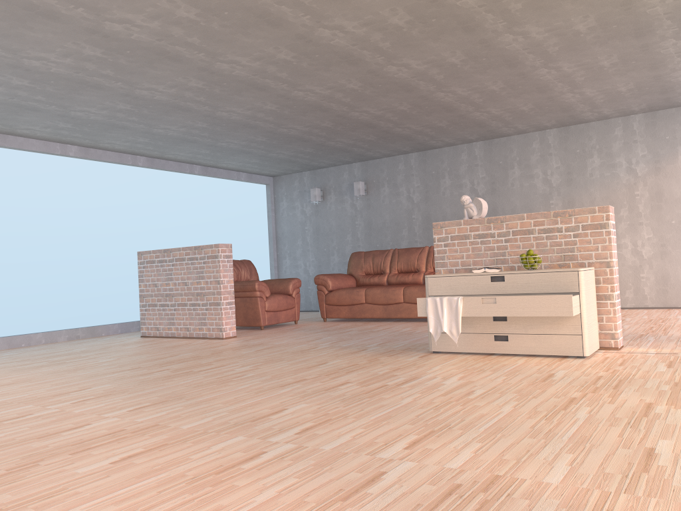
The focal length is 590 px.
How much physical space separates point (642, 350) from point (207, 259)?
4416 mm

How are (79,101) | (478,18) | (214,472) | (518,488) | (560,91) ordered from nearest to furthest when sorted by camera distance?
(518,488) → (214,472) → (478,18) → (79,101) → (560,91)

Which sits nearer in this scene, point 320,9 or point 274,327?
point 320,9

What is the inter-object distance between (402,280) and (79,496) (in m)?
6.37

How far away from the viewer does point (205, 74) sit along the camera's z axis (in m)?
5.19

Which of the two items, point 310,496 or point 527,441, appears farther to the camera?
point 527,441

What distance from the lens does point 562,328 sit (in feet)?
13.3

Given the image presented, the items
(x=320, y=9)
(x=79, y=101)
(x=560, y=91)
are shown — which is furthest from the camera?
(x=560, y=91)

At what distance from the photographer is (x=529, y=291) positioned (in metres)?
4.18

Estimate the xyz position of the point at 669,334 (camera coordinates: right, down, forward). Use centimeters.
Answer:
(278, 67, 499)

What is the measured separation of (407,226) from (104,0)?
20.4 ft

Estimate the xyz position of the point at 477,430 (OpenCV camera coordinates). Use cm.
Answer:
(56, 72, 241)

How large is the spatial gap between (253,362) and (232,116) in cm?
312

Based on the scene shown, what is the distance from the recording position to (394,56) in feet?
16.4

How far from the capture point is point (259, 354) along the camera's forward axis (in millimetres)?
5115

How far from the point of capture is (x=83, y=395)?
143 inches

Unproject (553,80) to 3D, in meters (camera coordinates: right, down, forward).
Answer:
(2.13, -1.75, 5.88)

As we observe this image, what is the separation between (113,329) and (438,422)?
20.8ft

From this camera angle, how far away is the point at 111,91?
5506 millimetres

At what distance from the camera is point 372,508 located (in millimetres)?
1685

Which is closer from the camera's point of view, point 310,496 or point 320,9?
point 310,496

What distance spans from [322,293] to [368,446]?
19.1ft

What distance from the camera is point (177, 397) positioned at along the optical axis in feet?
11.2
